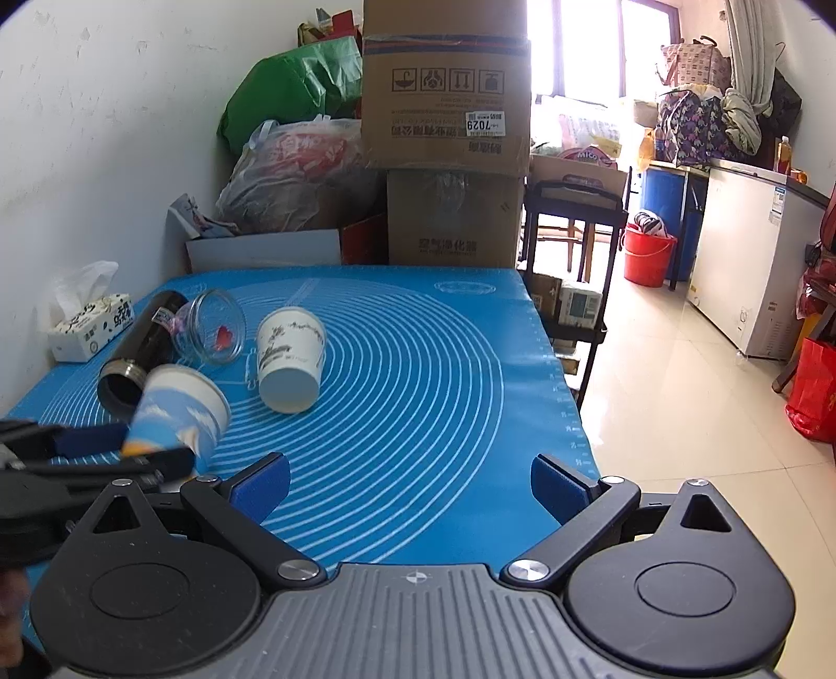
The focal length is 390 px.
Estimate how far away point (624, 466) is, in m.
0.890
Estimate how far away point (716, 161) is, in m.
1.375
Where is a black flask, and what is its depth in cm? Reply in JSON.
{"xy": [138, 351], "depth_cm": 31.3}
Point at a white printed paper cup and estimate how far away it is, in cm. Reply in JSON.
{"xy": [290, 357], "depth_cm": 30.8}
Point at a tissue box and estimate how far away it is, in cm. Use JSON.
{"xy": [91, 324], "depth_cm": 40.8}
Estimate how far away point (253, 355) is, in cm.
41.8
